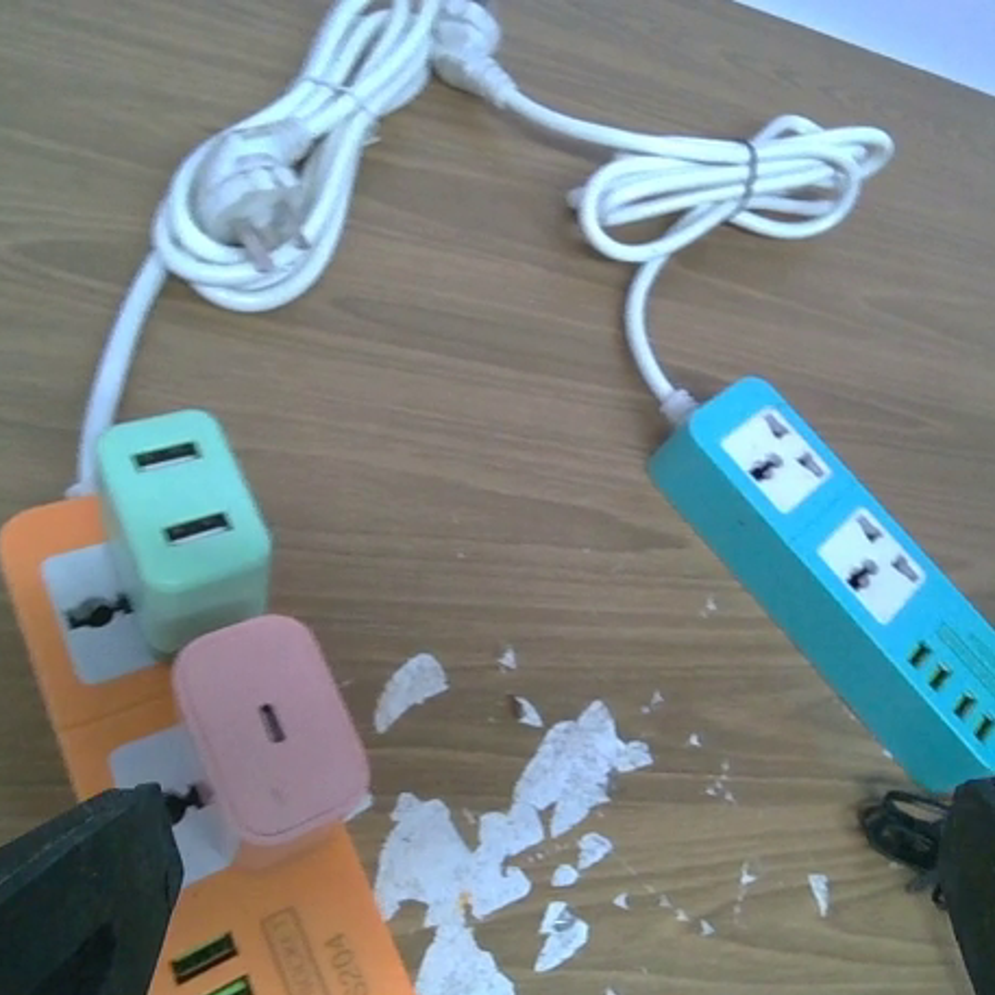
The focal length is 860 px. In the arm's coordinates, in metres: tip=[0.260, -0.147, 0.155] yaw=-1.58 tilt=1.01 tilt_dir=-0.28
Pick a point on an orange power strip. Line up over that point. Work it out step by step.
Orange power strip: pixel (281, 956)
Where the gripper would land: (361, 926)
Offset right in the image ≈ -0.017 m
Offset up in the image ≈ -0.006 m
Image right, in the arm's axes = (cos(yaw), sin(yaw)) = (cos(-1.58), sin(-1.58)) = (-0.009, -1.000)
Image up, in the arm's axes = (-sin(yaw), cos(yaw)) = (1.000, -0.009)
Move = offset right × image right + offset up × image up = -0.017 × (-0.009, -1.000) + (-0.006) × (1.000, -0.009) = (-0.006, 0.017) m
New position = tip + move = (0.260, -0.147) + (-0.006, 0.017) = (0.254, -0.130) m
Length of the move = √((-0.006)² + 0.017²) = 0.018 m
Lined up already (within 0.02 m)? 0.018 < 0.02, so yes
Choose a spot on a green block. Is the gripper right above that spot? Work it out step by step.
Green block: pixel (190, 538)
Where the gripper would land: (361, 926)
Offset right in the image ≈ -0.049 m
Offset up in the image ≈ 0.067 m
Image right, in the arm's axes = (cos(yaw), sin(yaw)) = (cos(-1.58), sin(-1.58)) = (-0.009, -1.000)
Image up, in the arm's axes = (-sin(yaw), cos(yaw)) = (1.000, -0.009)
Move = offset right × image right + offset up × image up = -0.049 × (-0.009, -1.000) + 0.067 × (1.000, -0.009) = (0.067, 0.048) m
New position = tip + move = (0.260, -0.147) + (0.067, 0.048) = (0.327, -0.099) m
Length of the move = √(0.067² + 0.048²) = 0.082 m
Lined up (within 0.02 m)? 0.082 ≥ 0.02, so no
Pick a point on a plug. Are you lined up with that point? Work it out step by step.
Plug: pixel (895, 641)
Where the gripper would land: (361, 926)
Offset right in the image ≈ 0.168 m
Offset up in the image ≈ 0.090 m
Image right, in the arm's axes = (cos(yaw), sin(yaw)) = (cos(-1.58), sin(-1.58)) = (-0.009, -1.000)
Image up, in the arm's axes = (-sin(yaw), cos(yaw)) = (1.000, -0.009)
Move = offset right × image right + offset up × image up = 0.168 × (-0.009, -1.000) + 0.090 × (1.000, -0.009) = (0.088, -0.169) m
New position = tip + move = (0.260, -0.147) + (0.088, -0.169) = (0.348, -0.316) m
Length of the move = √(0.088² + (-0.169)²) = 0.191 m
Lined up (within 0.02 m)? 0.191 ≥ 0.02, so no
